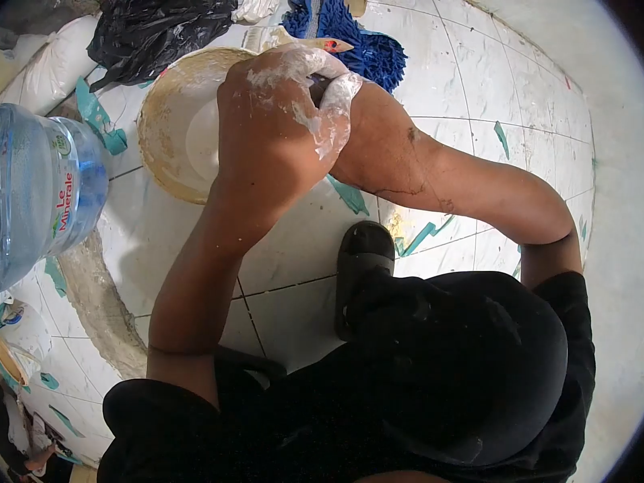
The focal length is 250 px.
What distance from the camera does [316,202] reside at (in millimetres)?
446

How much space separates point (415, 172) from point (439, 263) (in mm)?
476

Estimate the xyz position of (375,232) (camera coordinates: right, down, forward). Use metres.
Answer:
(0.101, -0.017, 0.459)

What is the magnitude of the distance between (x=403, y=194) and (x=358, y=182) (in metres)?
0.036

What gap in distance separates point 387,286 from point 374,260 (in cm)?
6.9

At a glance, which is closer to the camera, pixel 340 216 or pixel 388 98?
pixel 388 98

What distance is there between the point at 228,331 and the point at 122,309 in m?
0.250

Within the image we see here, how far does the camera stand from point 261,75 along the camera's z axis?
9.6 centimetres

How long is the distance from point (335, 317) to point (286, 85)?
0.475 m

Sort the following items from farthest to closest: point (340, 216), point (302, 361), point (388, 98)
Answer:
point (302, 361) > point (340, 216) > point (388, 98)

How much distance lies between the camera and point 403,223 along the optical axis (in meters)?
0.502

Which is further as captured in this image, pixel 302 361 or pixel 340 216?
pixel 302 361

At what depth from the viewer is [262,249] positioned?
448mm

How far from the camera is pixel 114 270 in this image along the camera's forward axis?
14.68 inches

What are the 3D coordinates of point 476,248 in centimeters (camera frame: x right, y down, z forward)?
(42.7, 2.0, 58.7)

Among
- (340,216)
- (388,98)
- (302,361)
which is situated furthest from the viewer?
(302,361)

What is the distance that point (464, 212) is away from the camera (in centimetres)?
16.8

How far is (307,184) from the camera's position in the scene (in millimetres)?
133

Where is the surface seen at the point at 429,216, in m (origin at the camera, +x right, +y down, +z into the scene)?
(0.242, -0.055, 0.516)

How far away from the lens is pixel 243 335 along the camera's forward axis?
0.481 m

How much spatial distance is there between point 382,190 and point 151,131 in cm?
25.5

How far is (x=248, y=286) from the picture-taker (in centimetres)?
46.0
